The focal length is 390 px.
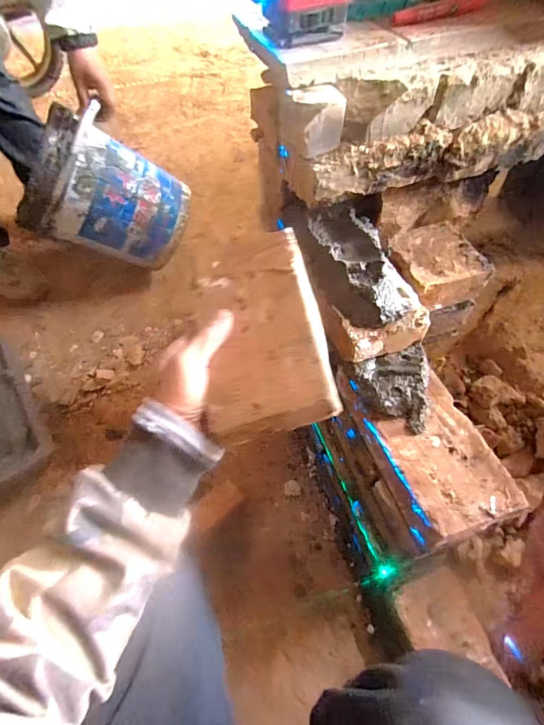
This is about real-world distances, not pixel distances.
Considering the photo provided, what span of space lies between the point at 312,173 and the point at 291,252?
0.149m

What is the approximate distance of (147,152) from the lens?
5.055 ft

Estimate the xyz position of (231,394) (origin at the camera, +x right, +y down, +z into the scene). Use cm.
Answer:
(-3.3, 2.7, 31.7)

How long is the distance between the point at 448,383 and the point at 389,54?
604mm

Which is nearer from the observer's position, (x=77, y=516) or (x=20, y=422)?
(x=77, y=516)

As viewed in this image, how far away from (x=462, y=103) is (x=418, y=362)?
303 millimetres

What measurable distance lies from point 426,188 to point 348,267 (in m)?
0.183

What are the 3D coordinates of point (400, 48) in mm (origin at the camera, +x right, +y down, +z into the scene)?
(142, -348, 426)

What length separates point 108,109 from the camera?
0.803 metres

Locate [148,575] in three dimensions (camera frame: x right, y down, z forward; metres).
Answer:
(-0.092, 0.159, 0.287)

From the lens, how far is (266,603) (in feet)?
2.132

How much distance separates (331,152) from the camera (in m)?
0.441

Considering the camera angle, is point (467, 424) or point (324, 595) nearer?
point (467, 424)

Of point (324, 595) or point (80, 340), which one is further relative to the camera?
point (80, 340)

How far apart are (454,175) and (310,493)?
1.941 feet

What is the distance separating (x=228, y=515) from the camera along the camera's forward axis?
2.333 feet

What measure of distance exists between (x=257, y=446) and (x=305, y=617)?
307 mm

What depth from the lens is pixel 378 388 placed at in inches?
17.73

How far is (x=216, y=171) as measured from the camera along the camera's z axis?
1430mm

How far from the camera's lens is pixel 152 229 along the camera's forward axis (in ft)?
3.152

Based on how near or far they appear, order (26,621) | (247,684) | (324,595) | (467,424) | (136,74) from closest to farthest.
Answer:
(26,621), (467,424), (247,684), (324,595), (136,74)

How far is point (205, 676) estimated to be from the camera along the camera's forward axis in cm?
37.7

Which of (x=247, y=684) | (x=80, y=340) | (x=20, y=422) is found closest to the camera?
(x=247, y=684)
